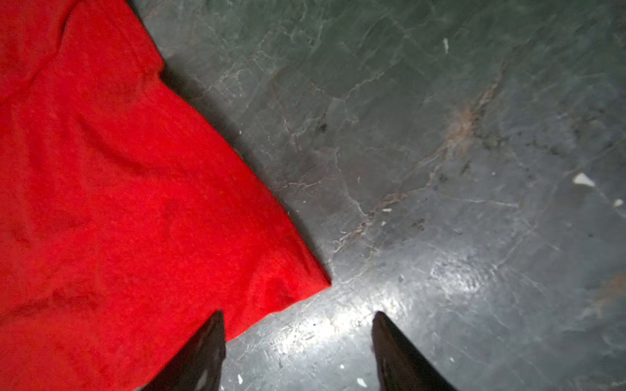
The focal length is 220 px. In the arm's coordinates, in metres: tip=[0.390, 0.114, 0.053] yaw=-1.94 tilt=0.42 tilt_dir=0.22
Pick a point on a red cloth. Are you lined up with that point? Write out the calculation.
Red cloth: pixel (148, 235)
Going straight down, the gripper lands at: (313, 276)
Error right in the picture ≈ -0.117 m
Error up in the picture ≈ 0.017 m
Picture right, in the arm's axes = (cos(yaw), sin(yaw)) = (cos(-1.94), sin(-1.94)) = (-0.361, -0.933)
Picture up, in the arm's axes = (-sin(yaw), cos(yaw)) = (0.933, -0.361)
Move = error right × picture right + error up × picture up = -0.117 × (-0.361, -0.933) + 0.017 × (0.933, -0.361) = (0.058, 0.103) m
Target = tip + move = (0.390, 0.114) + (0.058, 0.103) = (0.448, 0.217) m
Distance to move = √(0.058² + 0.103²) = 0.118 m
Lined up (within 0.02 m)? 0.118 ≥ 0.02, so no
